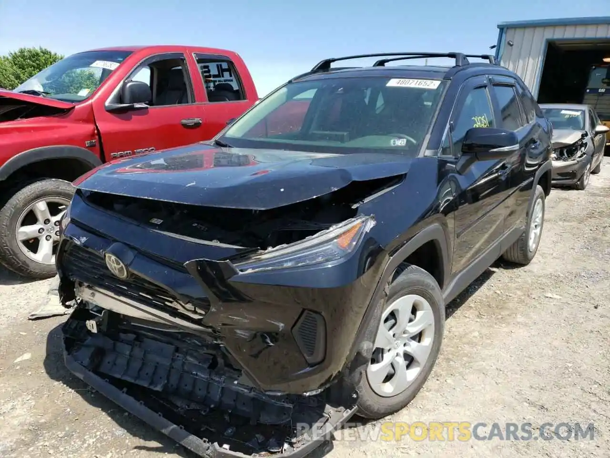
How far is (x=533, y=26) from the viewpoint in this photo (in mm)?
14391

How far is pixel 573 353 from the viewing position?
316 centimetres

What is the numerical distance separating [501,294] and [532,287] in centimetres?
40

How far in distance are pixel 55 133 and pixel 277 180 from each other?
295 cm

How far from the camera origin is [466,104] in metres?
3.12

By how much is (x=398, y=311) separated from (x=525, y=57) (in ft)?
49.9

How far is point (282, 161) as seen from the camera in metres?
2.42

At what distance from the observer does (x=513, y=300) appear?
3.97 m

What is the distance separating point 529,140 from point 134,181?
3394 mm

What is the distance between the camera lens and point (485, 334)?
3.38 m

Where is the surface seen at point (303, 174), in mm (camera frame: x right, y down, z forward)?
(-5, -239, 2027)

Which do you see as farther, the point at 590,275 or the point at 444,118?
the point at 590,275

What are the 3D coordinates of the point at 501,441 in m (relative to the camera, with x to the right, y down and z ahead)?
(1.00, 1.08, 2.36)

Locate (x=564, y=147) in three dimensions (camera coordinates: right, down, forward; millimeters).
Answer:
(4744, -1488, 8492)

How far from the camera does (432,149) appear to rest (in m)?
2.69

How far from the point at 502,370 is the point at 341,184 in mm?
1824

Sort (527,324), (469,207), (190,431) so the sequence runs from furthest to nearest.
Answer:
(527,324) > (469,207) > (190,431)

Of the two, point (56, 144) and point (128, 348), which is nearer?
point (128, 348)

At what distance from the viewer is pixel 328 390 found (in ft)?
6.88

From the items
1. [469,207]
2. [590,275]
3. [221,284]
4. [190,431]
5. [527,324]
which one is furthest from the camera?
[590,275]

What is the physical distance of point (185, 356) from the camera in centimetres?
229

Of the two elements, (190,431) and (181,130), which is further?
(181,130)

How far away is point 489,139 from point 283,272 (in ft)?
5.42
